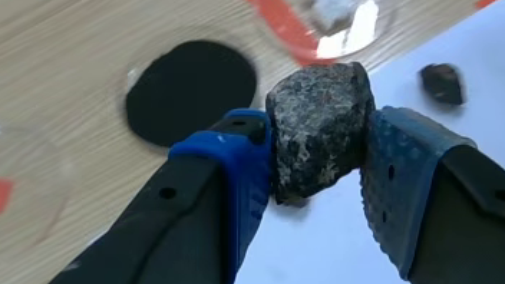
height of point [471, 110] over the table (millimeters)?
0 mm
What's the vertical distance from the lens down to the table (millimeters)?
291 mm
